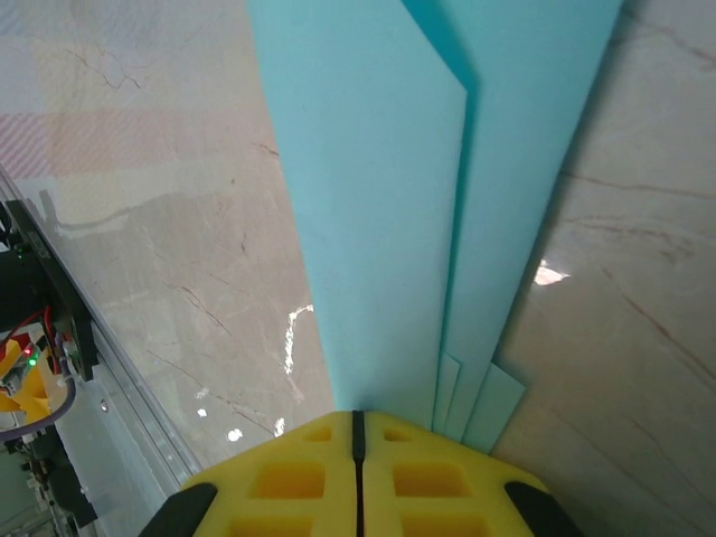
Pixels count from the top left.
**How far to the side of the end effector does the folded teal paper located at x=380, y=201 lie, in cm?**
0.3 cm to the right.

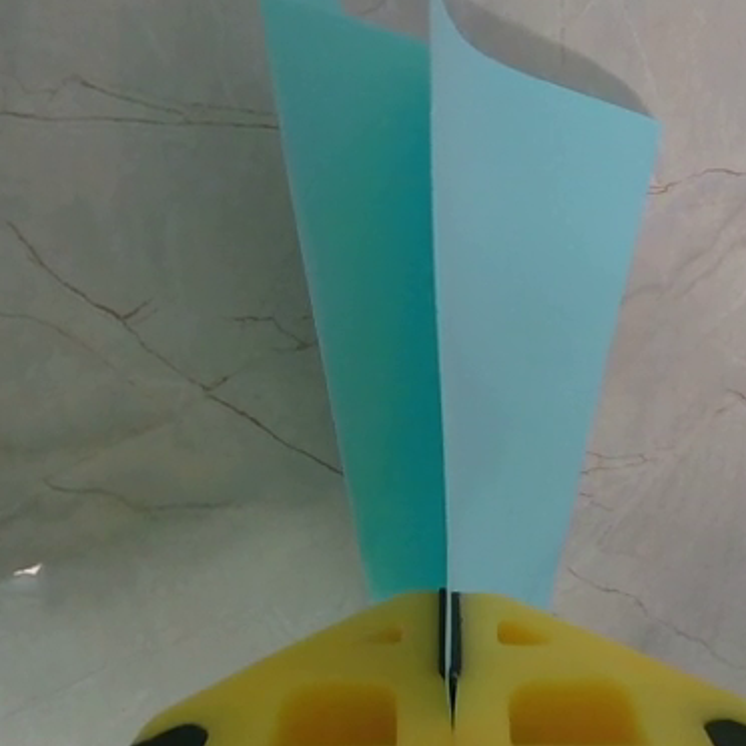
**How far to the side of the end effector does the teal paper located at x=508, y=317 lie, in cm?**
1.0 cm to the right.

